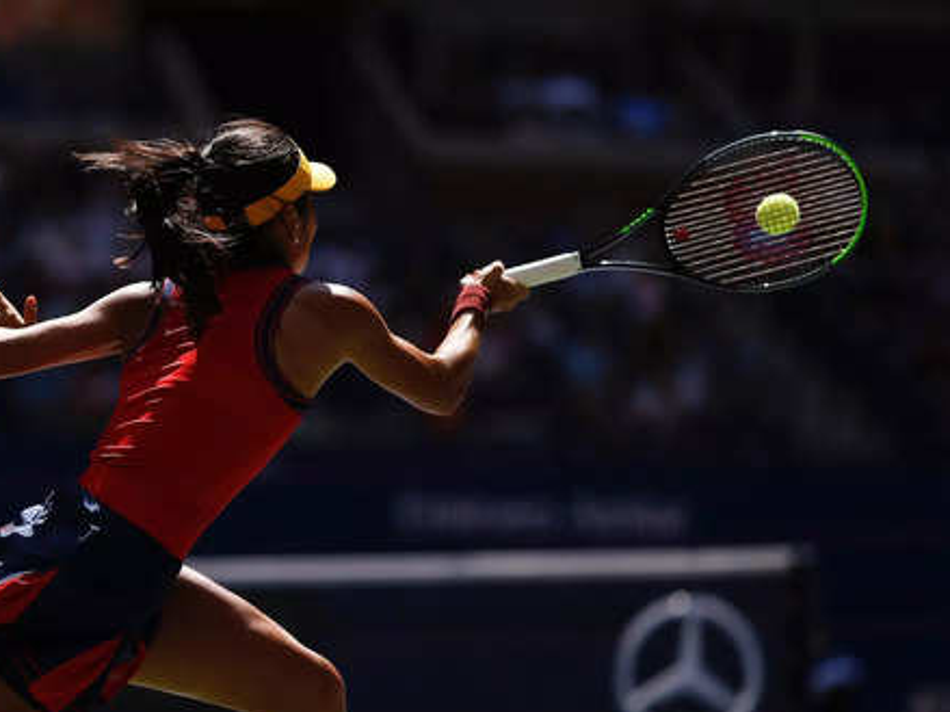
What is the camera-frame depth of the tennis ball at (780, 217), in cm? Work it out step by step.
Opposite edges: (753, 215), (801, 215)
Real size across the view: about 10.1 cm
Size in pixels = 801 - 753 = 48 px
Focal length: about 5630 px
Distance = focal length * real size / size in pixels = 5630 * 10.1 / 48 = 1184.6 cm
